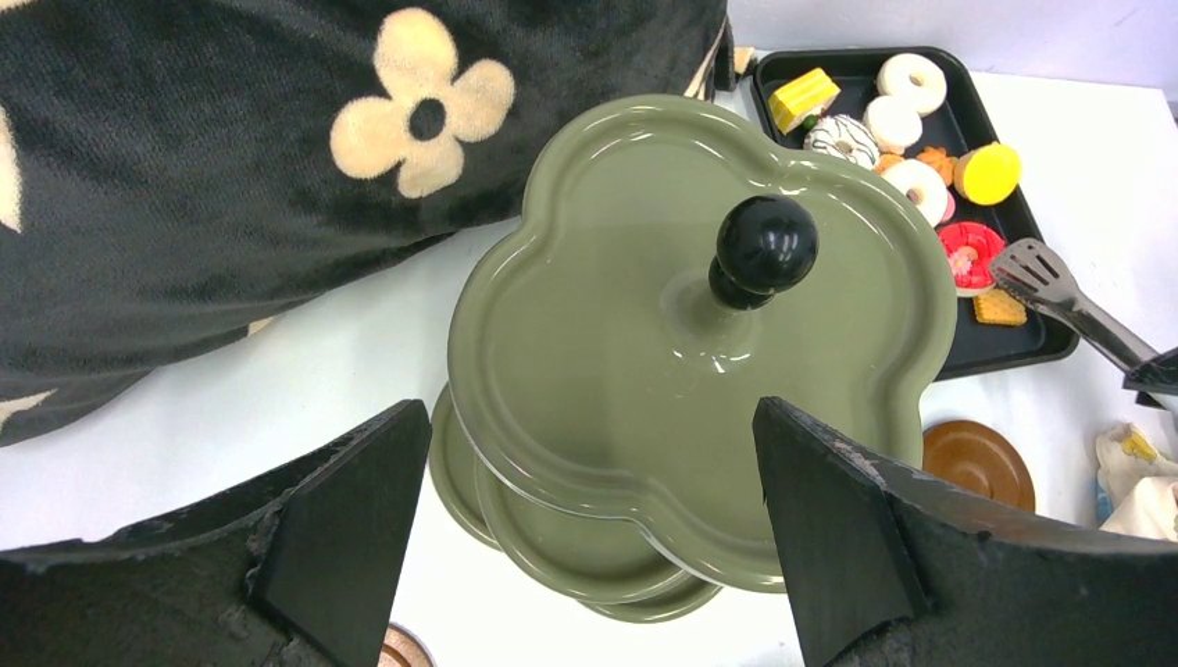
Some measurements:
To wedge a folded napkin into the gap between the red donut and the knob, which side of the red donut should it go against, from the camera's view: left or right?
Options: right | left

left

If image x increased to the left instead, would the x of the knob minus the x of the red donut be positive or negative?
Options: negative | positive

positive

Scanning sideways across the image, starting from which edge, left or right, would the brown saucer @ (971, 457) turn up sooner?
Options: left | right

right

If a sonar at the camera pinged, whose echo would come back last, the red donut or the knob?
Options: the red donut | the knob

the red donut

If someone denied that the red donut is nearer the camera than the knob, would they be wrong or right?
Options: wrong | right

right

